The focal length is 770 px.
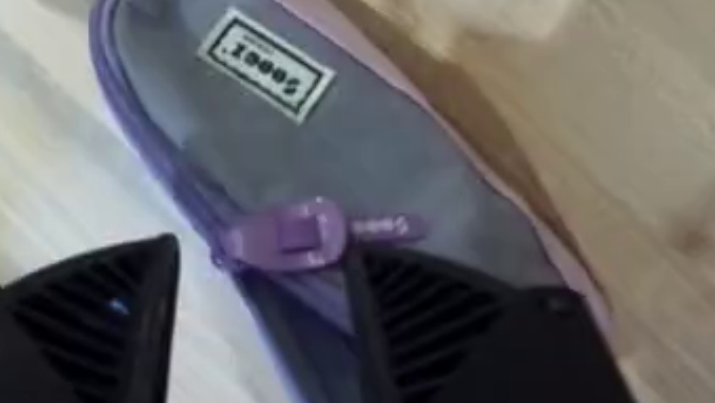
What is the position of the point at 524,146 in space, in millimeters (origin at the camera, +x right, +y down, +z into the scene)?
(57, -19, 279)

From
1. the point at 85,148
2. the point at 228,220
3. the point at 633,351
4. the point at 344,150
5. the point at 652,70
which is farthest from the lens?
the point at 85,148

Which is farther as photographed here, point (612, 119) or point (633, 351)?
point (633, 351)

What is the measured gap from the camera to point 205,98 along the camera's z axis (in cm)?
22.3

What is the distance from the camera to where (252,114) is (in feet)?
0.737

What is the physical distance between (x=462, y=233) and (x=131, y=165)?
0.575 feet

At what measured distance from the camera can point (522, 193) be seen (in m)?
0.288

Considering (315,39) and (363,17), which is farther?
(363,17)

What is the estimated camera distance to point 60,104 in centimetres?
34.6

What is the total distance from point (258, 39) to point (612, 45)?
111 millimetres

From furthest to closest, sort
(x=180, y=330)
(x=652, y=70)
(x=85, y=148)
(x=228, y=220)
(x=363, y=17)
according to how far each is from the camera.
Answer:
(x=180, y=330)
(x=85, y=148)
(x=363, y=17)
(x=652, y=70)
(x=228, y=220)

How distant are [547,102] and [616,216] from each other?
0.047 meters

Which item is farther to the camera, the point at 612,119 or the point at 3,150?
the point at 3,150

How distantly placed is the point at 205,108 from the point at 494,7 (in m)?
0.103

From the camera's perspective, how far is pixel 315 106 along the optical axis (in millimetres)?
230

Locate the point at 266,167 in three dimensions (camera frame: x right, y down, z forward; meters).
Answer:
(-0.026, -0.010, 0.220)

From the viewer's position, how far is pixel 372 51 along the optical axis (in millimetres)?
252

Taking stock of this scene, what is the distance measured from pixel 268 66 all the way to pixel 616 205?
13.0 centimetres

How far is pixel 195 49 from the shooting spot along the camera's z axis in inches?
8.98

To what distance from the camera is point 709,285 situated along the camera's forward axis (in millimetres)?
280

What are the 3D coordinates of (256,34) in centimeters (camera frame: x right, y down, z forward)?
(-3.1, -5.1, 23.4)

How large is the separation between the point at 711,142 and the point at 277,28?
140 millimetres

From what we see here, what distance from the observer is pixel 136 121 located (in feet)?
0.712
